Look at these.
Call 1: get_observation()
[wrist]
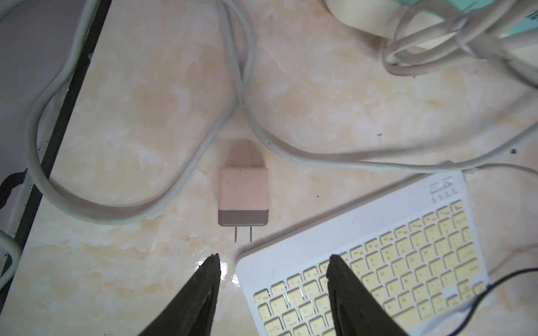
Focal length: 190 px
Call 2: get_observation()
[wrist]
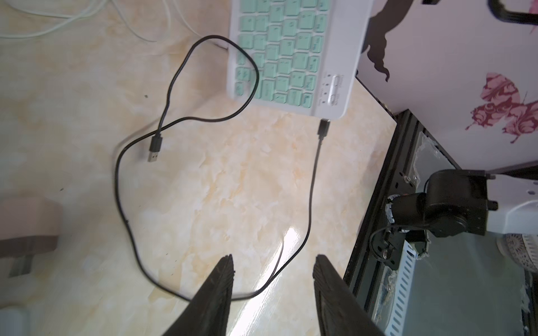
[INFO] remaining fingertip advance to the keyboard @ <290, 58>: 17 centimetres
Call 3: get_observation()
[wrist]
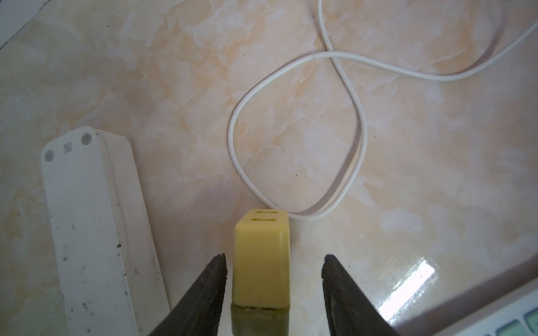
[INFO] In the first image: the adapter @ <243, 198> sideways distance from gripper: left: 2 centimetres
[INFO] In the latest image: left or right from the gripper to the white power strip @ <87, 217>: left
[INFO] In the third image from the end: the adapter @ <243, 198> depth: 15 centimetres
